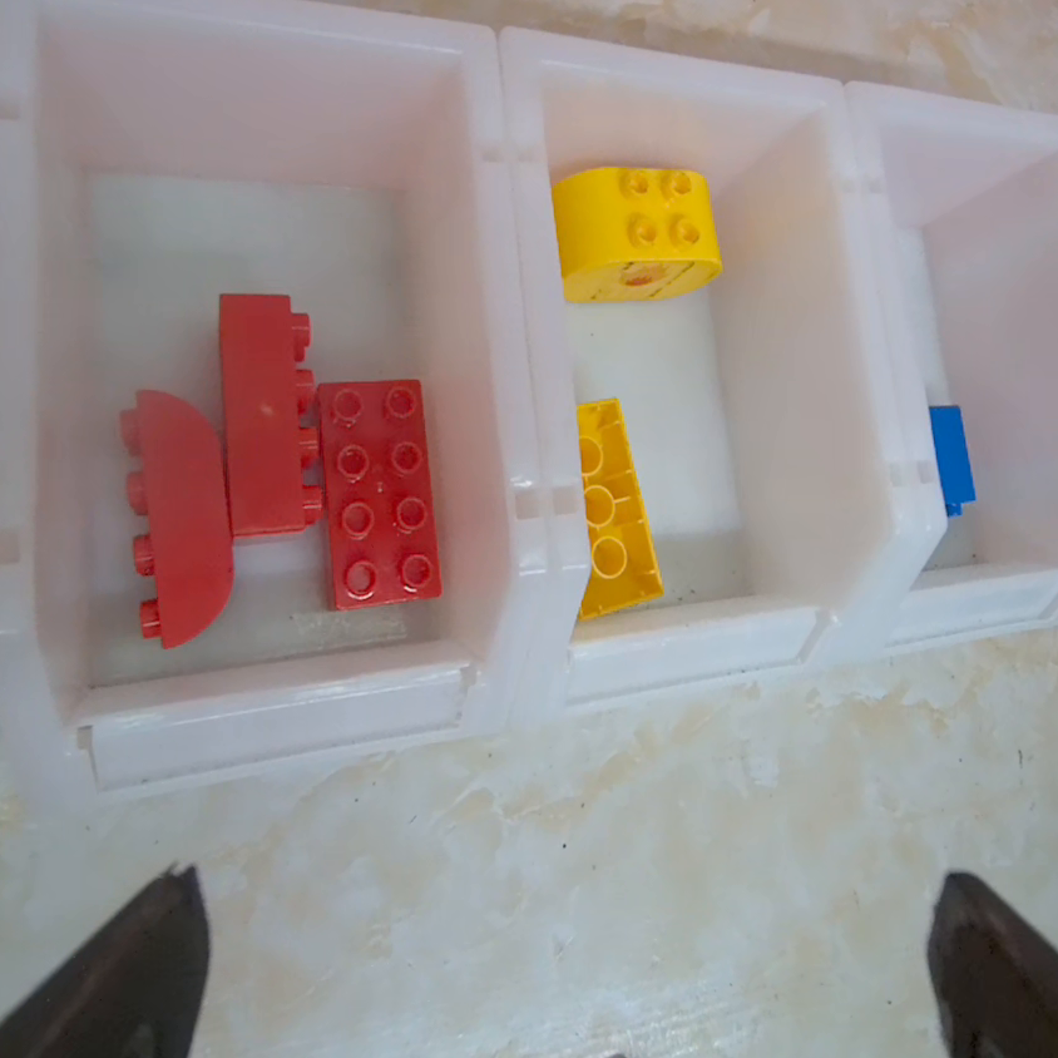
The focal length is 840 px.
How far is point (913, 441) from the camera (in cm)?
26.2
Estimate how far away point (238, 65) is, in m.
0.22
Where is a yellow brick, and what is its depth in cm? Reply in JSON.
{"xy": [638, 232], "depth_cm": 27.8}
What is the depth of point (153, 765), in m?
0.21
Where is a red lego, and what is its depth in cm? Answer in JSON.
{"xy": [371, 414], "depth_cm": 25.9}
